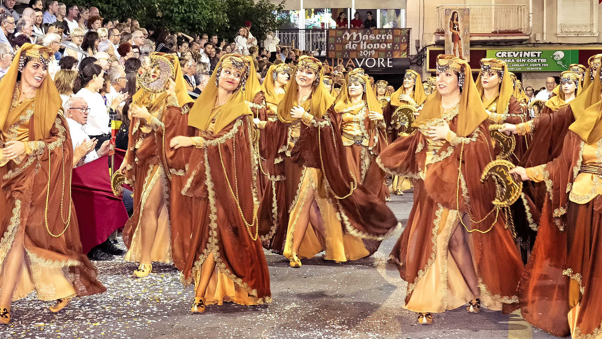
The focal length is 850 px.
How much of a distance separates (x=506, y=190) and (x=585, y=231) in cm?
65

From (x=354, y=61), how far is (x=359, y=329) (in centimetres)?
2258

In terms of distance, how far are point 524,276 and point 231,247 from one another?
2.25 meters

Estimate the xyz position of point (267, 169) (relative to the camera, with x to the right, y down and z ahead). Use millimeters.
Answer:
(-370, 4, 9392)

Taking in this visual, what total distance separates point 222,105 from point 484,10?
2643cm

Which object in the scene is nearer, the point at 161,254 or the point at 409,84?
the point at 161,254

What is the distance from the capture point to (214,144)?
6655 millimetres

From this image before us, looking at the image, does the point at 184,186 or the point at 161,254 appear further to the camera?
the point at 161,254

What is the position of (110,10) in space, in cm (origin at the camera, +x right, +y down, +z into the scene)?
(-403, -336, 1789)

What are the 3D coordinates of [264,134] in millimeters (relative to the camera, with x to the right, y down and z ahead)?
(-407, -391, 9497)

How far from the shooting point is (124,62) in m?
12.5

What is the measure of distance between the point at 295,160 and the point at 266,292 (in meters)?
2.29

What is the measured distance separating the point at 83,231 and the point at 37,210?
1.70m

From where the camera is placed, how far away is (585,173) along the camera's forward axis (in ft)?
18.1

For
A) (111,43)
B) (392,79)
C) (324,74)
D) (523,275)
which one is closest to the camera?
(523,275)

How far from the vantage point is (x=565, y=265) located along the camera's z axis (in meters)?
5.66

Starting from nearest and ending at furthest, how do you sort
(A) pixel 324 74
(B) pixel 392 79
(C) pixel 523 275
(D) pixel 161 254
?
(C) pixel 523 275 → (D) pixel 161 254 → (A) pixel 324 74 → (B) pixel 392 79

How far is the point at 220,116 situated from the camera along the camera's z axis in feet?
21.9

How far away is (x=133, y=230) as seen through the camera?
8.40 metres

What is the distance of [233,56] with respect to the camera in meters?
6.76

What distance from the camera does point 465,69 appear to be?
6.35m

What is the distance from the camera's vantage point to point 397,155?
6682mm
